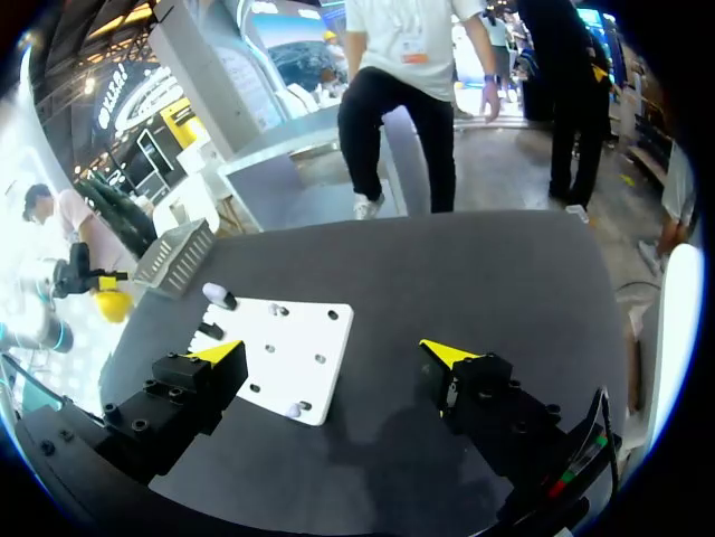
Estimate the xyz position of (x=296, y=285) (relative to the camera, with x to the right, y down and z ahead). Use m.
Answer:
(-0.075, 0.038, 0.377)

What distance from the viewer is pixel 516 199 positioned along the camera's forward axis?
3.820ft

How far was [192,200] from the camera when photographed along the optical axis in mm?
1443

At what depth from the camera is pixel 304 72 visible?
2484 mm

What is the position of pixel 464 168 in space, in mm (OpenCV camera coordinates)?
(937, -727, 1561)

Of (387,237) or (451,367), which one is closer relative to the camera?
(451,367)

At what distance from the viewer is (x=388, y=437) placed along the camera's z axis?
18.5 cm

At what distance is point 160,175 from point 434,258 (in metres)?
5.92

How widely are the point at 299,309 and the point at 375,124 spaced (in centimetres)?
85.1

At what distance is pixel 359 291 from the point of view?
0.32 metres

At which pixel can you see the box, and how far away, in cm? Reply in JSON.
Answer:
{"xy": [177, 255], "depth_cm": 48.2}

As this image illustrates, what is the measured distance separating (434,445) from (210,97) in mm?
2780

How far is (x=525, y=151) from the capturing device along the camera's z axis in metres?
1.44

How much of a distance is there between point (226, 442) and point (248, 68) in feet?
10.94

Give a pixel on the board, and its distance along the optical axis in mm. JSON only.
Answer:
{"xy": [285, 352], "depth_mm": 292}

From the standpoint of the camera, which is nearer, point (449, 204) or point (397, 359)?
point (397, 359)

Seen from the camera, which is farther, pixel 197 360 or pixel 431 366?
pixel 431 366

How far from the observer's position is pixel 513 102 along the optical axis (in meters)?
1.99

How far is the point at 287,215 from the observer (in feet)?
6.24
